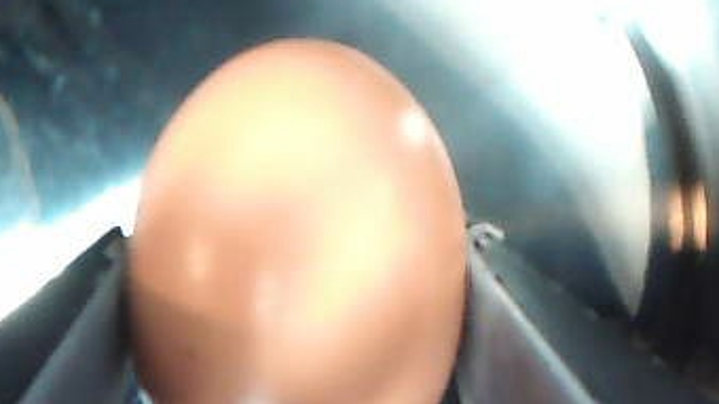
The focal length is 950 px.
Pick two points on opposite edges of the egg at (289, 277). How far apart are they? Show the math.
Actual span ≈ 4.0 cm
Endpoints: (127, 277), (464, 277)
Apparent span = 464 - 127 = 337 px
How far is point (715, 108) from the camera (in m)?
0.15
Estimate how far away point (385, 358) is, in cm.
10.3
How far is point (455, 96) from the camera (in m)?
0.16
